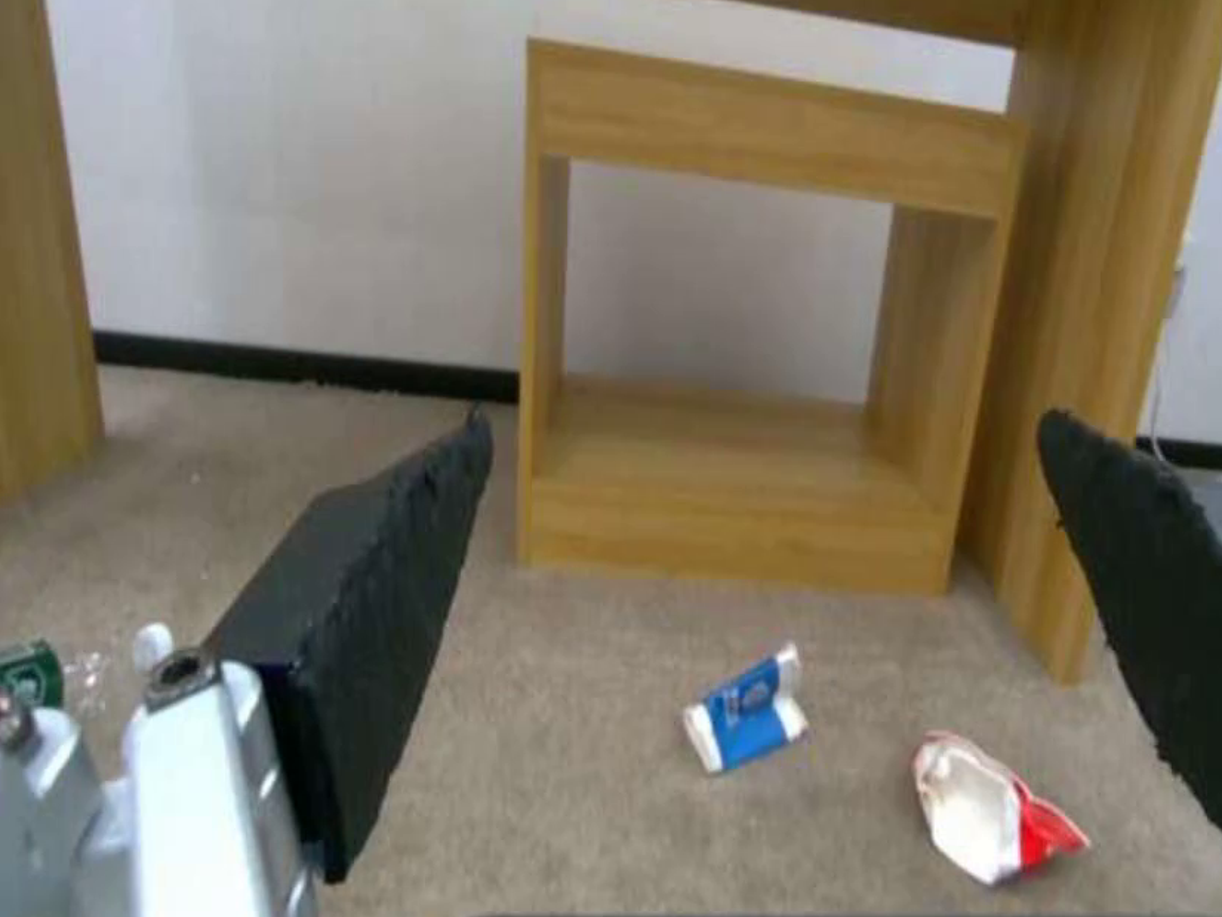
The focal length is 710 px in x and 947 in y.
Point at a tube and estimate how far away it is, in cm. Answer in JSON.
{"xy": [748, 708], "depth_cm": 69.4}
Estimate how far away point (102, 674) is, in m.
0.66
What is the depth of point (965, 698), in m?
0.81
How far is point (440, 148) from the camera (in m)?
1.24
